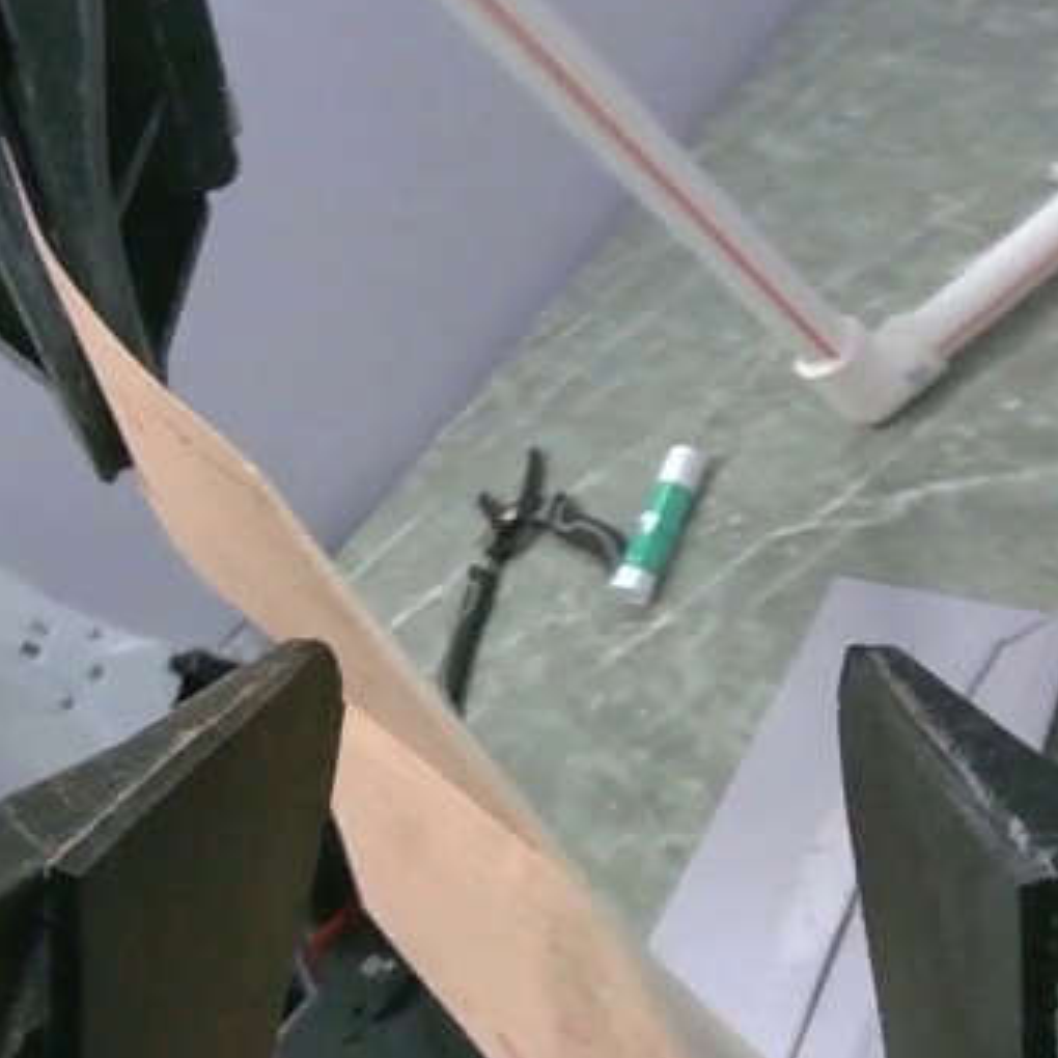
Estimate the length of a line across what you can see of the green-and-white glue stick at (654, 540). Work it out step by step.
Physical span ≈ 8.3 cm
Opposite edges: (629, 598), (695, 450)
Span in the image = sqrt((695 - 629)^2 + (598 - 450)^2) = 162 px
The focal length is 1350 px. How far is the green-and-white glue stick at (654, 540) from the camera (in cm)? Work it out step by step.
Depth = focal length * physical span / span in the image = 1350 * 8.3 / 162 = 69.2 cm
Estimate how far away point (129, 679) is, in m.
0.590
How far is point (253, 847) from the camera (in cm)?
11.5
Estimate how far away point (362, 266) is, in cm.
87.0
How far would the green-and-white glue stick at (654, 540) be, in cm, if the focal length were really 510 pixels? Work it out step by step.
Depth = focal length * physical span / span in the image = 510 * 8.3 / 162 = 26.1 cm
